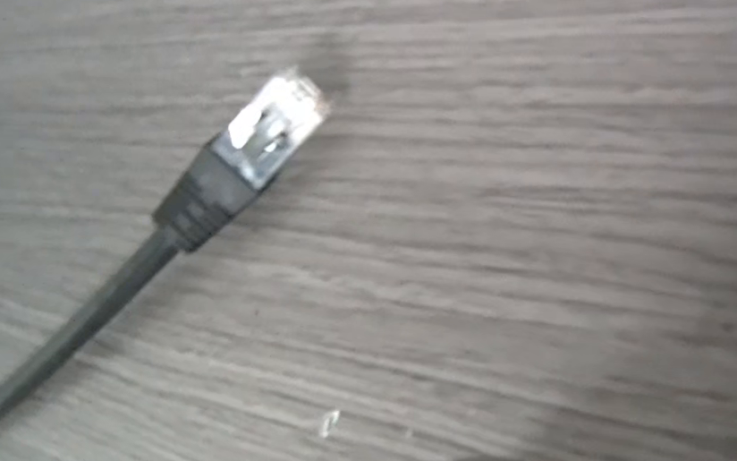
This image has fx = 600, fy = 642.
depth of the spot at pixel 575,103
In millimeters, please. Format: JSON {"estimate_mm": 97}
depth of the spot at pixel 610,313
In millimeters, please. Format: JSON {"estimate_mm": 91}
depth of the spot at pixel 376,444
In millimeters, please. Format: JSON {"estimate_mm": 116}
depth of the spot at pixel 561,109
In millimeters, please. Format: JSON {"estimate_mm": 99}
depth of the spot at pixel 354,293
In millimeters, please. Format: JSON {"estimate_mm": 122}
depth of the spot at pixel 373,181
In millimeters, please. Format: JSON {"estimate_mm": 121}
